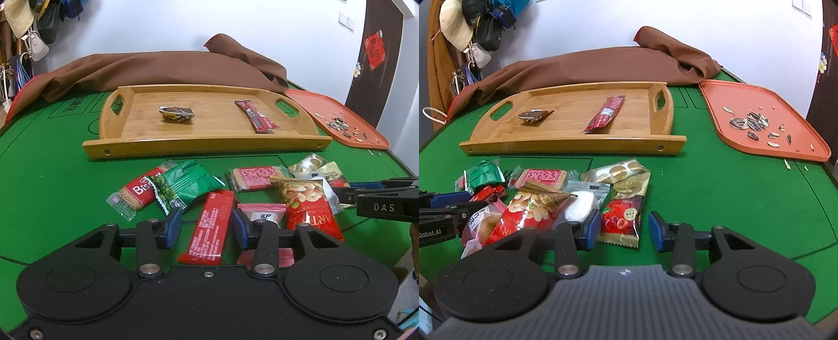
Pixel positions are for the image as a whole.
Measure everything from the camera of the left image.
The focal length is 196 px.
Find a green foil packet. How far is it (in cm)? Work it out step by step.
Position in the image: (183, 186)
Edges: (163, 197), (207, 170)
Span in pixels = sqrt((207 - 163)^2 + (197 - 170)^2) = 52 px
Physical span: about 4.9 cm
Distance from the camera = focal length * physical span / span in pixels = 196 * 4.9 / 52 = 18.5 cm
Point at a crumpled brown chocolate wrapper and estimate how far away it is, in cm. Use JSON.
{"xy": [177, 114], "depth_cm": 28.8}
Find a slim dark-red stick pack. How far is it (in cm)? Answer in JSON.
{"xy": [257, 119], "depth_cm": 31.5}
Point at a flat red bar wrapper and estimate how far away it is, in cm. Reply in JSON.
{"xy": [211, 230], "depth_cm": 13.7}
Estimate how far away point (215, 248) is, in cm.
12.3
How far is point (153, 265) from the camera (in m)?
0.06
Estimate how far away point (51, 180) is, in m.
0.18
